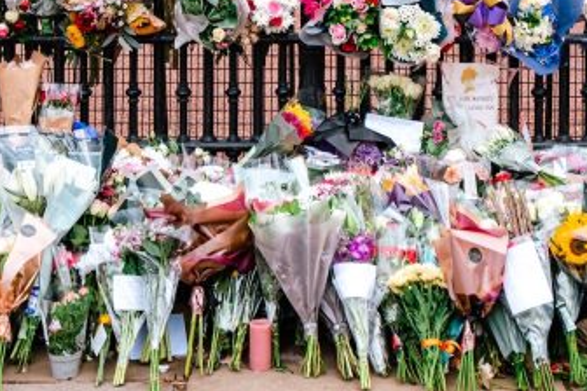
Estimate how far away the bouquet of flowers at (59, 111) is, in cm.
543.0
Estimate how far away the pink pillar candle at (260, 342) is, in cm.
439.1
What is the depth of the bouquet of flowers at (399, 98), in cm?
551.6
